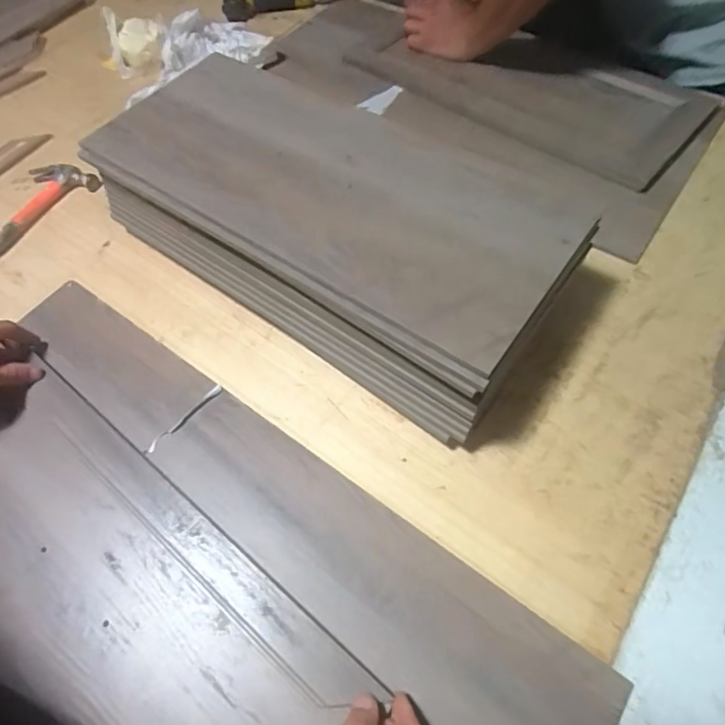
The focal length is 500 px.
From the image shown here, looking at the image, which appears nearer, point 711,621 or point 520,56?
point 711,621

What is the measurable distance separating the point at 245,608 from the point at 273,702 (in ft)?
0.234

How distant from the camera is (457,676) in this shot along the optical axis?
41.3 centimetres

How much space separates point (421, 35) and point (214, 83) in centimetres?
42.9

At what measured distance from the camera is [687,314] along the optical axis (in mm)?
610

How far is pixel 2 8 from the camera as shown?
94.4cm

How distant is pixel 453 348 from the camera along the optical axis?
1.379ft

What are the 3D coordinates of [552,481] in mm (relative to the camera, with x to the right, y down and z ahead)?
(184, 116, 509)

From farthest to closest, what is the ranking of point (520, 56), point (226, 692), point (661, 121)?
point (520, 56), point (661, 121), point (226, 692)

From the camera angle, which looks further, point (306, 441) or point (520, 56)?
point (520, 56)

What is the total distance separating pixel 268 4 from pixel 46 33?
1.452 feet

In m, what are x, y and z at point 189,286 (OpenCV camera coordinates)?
(-0.225, -0.099, 0.632)

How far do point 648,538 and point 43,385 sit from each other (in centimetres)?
62.9

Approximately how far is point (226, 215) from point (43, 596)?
397 mm

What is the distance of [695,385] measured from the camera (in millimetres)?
558

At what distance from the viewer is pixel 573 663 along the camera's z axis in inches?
16.64

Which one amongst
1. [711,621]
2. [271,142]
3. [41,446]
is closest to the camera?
[711,621]

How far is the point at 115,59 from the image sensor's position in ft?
2.865

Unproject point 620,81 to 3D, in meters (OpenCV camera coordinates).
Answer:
(0.391, -0.430, 0.790)

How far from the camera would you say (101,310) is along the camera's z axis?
609mm

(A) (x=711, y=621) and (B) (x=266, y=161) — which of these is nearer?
(A) (x=711, y=621)

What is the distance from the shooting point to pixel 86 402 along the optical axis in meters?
0.532

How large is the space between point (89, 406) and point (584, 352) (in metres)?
0.549
